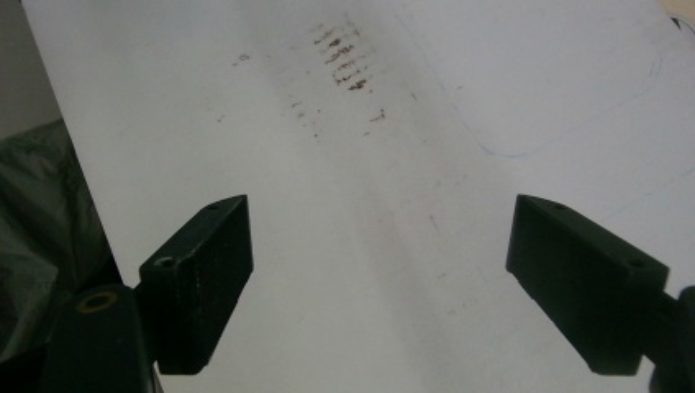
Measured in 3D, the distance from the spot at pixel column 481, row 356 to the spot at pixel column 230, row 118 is 26.7 cm.
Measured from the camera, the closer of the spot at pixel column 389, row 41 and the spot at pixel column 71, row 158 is the spot at pixel column 389, row 41.
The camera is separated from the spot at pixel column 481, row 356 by 25.3 cm.
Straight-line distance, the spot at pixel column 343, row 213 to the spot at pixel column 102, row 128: 21.7 cm.
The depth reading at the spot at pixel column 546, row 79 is 29.3 cm.
